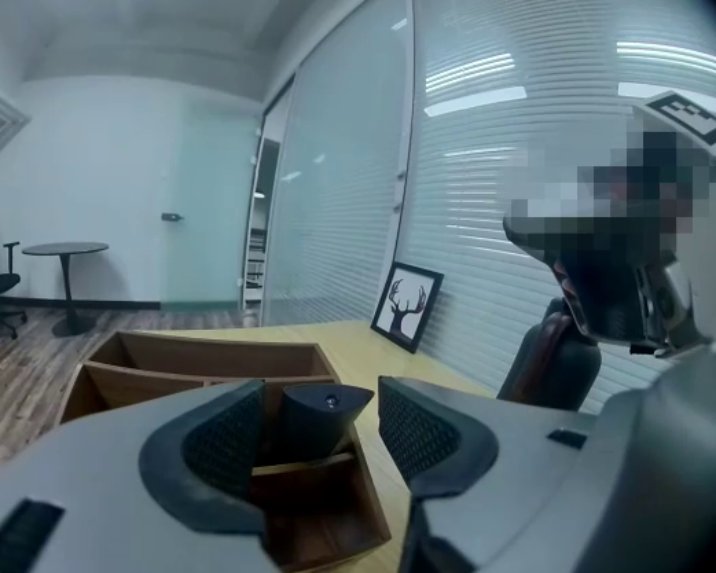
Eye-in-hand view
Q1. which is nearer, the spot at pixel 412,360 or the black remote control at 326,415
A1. the black remote control at 326,415

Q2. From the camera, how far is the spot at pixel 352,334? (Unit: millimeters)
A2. roughly 552 mm

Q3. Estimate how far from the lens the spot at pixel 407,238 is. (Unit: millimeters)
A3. roughly 606 mm

